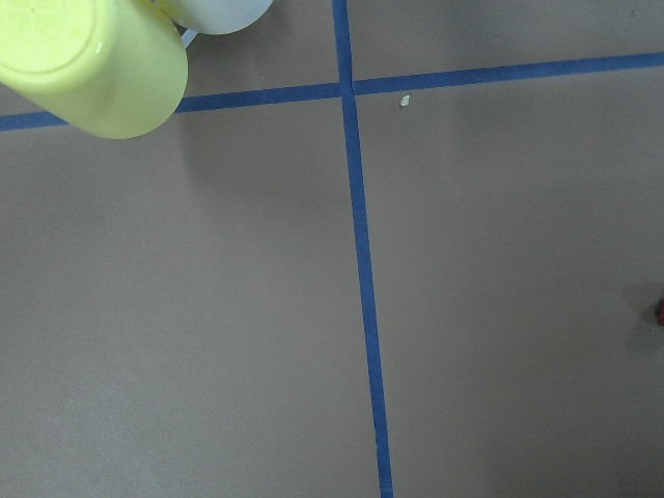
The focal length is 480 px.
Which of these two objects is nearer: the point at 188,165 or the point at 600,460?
the point at 188,165

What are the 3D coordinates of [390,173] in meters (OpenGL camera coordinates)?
(0.041, 0.056, -0.344)

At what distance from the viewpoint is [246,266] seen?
347 millimetres

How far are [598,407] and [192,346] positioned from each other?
0.313 metres

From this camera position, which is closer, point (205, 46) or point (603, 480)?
point (205, 46)

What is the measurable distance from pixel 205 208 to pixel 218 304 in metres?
0.070

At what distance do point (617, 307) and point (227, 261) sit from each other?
293 millimetres

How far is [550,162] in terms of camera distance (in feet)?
1.142

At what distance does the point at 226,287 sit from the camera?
34.9cm

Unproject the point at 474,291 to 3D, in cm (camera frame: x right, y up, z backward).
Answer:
(10.5, -2.9, -35.7)

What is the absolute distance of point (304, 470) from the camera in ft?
1.210

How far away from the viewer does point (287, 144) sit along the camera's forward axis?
0.338 meters

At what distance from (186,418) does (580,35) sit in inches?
15.60

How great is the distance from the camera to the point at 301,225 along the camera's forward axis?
0.346 meters

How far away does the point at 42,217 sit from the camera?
0.336 metres

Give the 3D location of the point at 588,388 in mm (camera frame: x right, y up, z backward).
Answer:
(197, -105, -371)

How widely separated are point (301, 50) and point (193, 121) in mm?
89

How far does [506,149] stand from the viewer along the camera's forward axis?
346 mm

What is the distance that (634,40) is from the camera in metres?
0.340

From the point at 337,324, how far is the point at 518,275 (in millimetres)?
138
